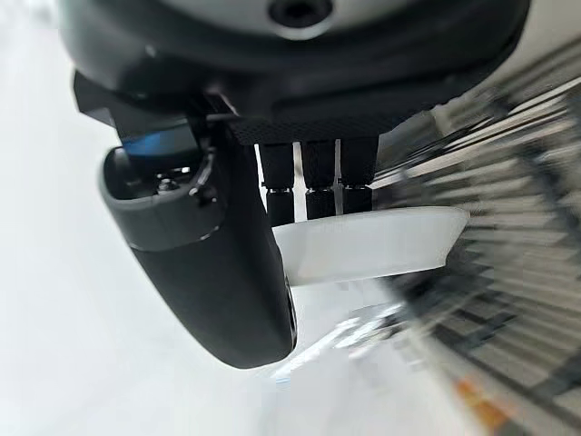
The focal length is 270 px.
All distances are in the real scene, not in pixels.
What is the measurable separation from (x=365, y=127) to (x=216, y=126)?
4.2cm

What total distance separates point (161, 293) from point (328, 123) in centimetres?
6.0

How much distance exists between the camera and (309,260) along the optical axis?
0.121m

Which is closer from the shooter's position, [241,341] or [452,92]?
[452,92]

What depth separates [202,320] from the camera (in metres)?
0.068

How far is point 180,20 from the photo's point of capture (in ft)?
0.122

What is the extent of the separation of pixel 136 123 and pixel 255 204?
2.7 cm

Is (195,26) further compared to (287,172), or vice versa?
(287,172)

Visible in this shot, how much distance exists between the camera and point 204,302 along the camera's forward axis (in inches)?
2.52

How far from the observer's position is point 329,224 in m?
0.120

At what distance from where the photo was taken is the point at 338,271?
0.122 m

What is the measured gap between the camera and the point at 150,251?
2.15 inches

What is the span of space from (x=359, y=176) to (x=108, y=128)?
1.763 feet

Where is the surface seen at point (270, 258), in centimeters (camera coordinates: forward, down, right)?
(7.0, 0.8, -0.5)

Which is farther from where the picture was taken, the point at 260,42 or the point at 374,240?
the point at 374,240

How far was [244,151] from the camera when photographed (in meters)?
0.063

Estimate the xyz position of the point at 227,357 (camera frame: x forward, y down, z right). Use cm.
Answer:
(7.8, 3.7, -1.8)
